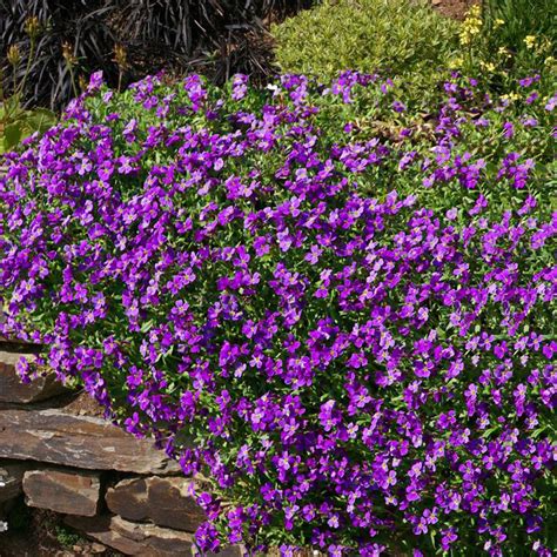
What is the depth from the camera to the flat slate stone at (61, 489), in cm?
448.4
